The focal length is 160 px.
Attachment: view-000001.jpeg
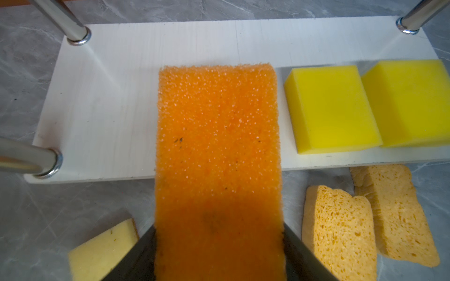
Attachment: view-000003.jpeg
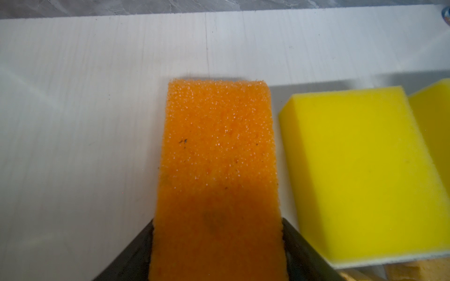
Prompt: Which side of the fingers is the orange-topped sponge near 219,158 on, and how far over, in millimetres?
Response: right by 1 mm

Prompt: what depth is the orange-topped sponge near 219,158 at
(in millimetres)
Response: 86 mm

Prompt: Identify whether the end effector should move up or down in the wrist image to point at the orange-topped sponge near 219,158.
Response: up

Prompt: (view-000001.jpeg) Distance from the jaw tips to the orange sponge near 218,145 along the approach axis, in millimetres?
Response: 11 mm

